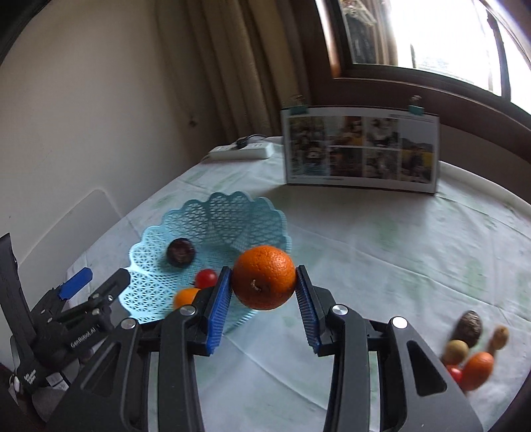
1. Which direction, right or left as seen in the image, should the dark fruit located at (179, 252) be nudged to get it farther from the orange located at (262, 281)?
left
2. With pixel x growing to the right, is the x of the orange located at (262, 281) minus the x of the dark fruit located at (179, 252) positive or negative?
positive
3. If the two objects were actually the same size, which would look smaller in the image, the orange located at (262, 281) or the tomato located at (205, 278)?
the tomato
